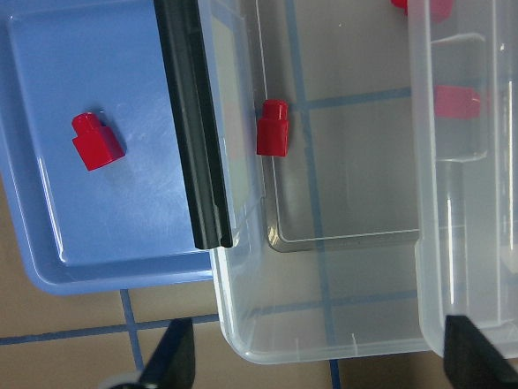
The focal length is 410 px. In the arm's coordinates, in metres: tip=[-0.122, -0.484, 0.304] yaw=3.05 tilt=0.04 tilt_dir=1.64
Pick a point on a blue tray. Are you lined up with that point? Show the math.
Blue tray: at (104, 229)
Where the gripper would land: (296, 190)
Offset right in the picture ~ -0.220 m
Offset up in the picture ~ -0.040 m
Picture right, in the arm's axes = (cos(yaw), sin(yaw)) = (cos(3.05), sin(3.05)) = (-0.996, 0.091)
Picture up, in the arm's axes = (-sin(yaw), cos(yaw)) = (-0.091, -0.996)
Move = offset right * picture right + offset up * picture up = -0.220 * (-0.996, 0.091) + (-0.040) * (-0.091, -0.996) = (0.223, 0.020) m
Goal = tip + move = (-0.122, -0.484) + (0.223, 0.020) = (0.101, -0.464) m
Length of the move = sqrt(0.223**2 + 0.020**2) = 0.224 m
Lined up (within 0.02 m)? 0.224 >= 0.02, so no
